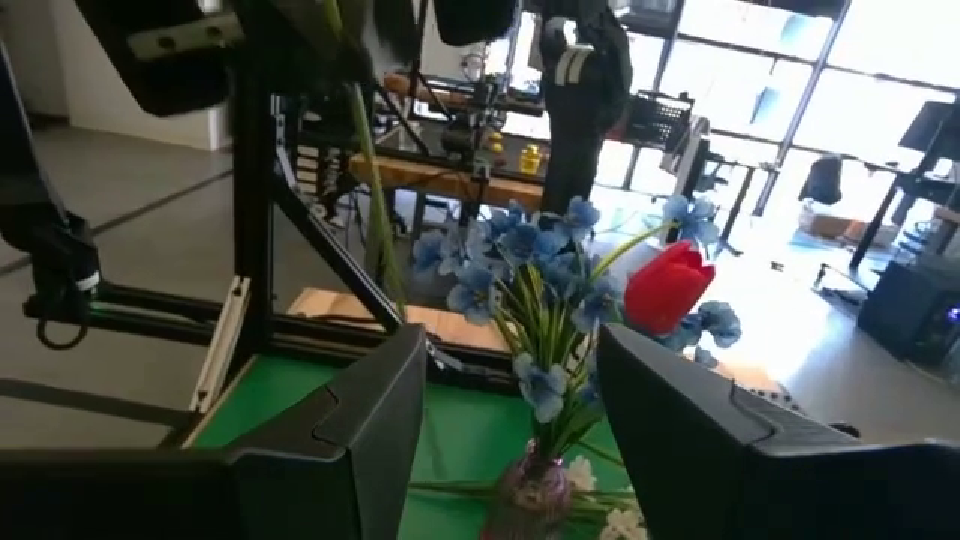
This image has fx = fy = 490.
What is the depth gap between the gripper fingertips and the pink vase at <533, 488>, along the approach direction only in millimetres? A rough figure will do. 185 millimetres
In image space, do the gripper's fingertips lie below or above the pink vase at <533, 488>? Above
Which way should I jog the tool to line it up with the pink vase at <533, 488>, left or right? Right
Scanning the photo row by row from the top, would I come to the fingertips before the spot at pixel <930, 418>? Yes
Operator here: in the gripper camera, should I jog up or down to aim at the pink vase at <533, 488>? Down
